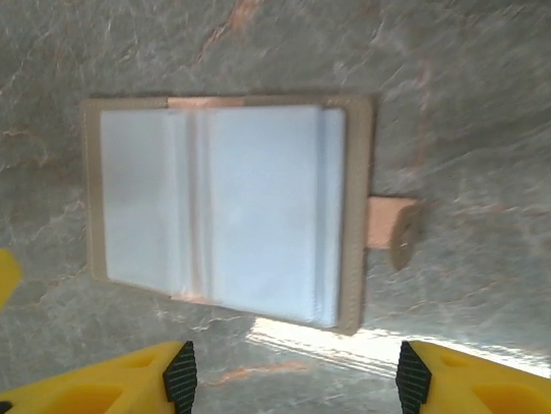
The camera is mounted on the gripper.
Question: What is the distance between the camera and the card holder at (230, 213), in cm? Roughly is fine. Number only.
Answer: 19

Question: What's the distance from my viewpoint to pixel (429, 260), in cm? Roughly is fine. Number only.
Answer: 16

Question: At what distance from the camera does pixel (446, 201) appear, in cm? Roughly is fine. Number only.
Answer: 15

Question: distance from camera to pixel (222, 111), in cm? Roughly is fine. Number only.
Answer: 18

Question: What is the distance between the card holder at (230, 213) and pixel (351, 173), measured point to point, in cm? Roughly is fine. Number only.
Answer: 6

